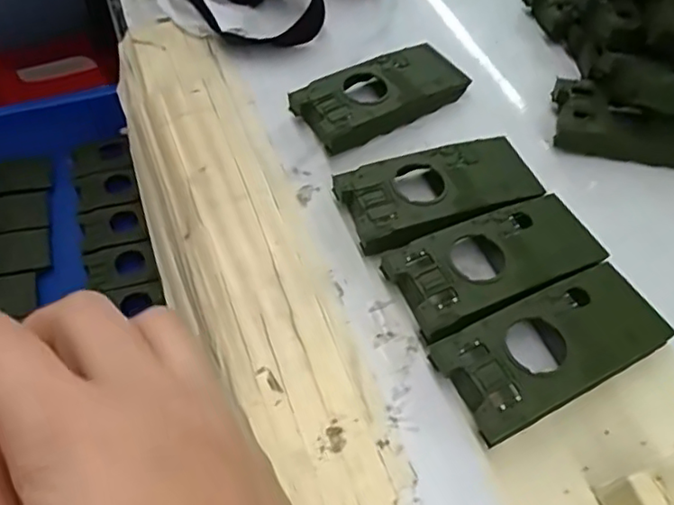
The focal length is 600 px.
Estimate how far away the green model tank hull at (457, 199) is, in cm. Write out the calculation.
Endpoints: (351, 216), (520, 157)
True size ≈ 9.5 cm
Apparent size = √((520 - 351)² + (216 - 157)²) = 179 px
Depth = focal length · true size / apparent size = 600 · 9.5 / 179 = 31.8 cm
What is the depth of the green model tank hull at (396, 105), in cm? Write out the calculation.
Endpoints: (309, 126), (449, 62)
True size ≈ 9.4 cm
Apparent size = √((449 - 309)² + (126 - 62)²) = 154 px
Depth = focal length · true size / apparent size = 600 · 9.4 / 154 = 36.6 cm
